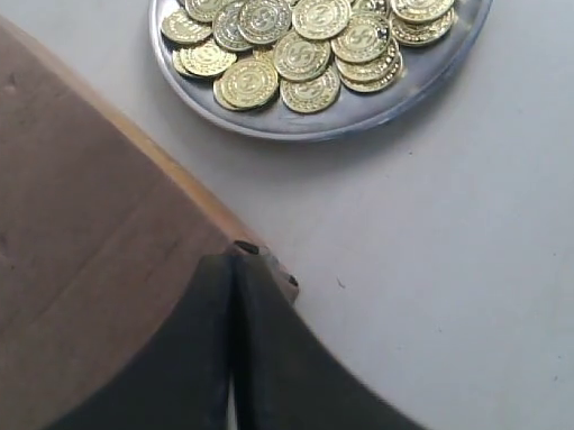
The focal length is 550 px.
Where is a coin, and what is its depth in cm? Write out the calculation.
Location: (320, 16)
Opposite edges: (292, 16), (349, 16)
Size in the image = 349 - 292 = 57 px
Actual size ≈ 3.4 cm
Distance = focal length × actual size / size in the image = 550 × 3.4 / 57 = 32.8 cm
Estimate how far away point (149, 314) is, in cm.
19.0
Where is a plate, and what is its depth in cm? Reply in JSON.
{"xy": [433, 65], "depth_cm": 29.9}
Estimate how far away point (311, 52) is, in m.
0.324
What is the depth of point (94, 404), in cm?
6.4
